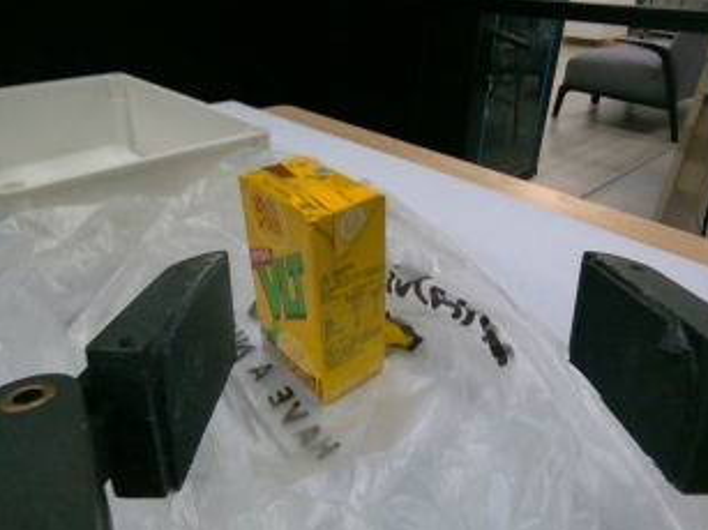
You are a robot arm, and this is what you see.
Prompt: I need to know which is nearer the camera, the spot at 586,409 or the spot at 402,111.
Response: The spot at 586,409

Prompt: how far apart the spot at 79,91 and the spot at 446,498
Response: 57.0 centimeters

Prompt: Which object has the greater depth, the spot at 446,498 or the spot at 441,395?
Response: The spot at 441,395

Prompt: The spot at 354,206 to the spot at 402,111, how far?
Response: 119.0 centimeters

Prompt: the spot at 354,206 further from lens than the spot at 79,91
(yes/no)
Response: No

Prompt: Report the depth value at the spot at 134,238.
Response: 32.3 centimeters

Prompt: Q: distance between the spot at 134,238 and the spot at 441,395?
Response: 21.3 centimeters

